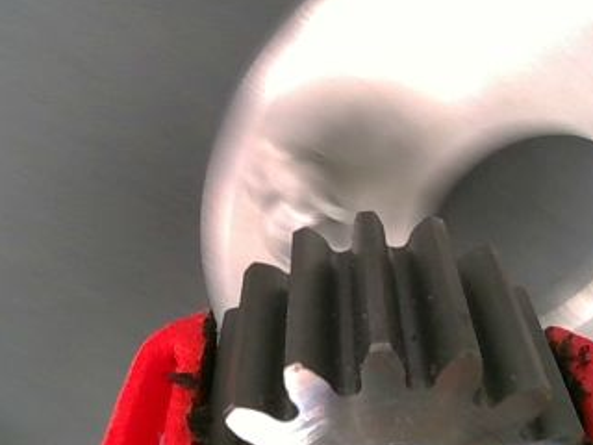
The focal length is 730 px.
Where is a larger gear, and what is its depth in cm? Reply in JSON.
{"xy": [395, 416], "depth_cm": 7.3}
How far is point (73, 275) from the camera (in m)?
0.153
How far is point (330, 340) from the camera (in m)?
0.077
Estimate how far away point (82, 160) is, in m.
0.144
